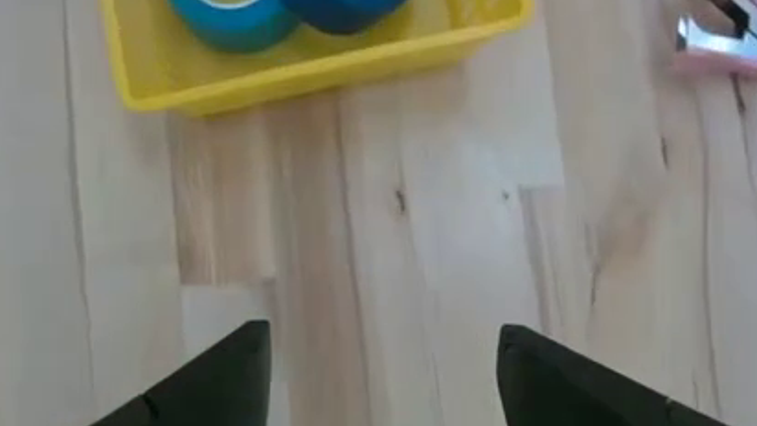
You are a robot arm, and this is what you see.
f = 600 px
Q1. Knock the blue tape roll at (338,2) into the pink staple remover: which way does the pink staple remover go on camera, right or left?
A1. Right

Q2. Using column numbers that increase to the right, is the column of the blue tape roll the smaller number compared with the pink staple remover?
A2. Yes

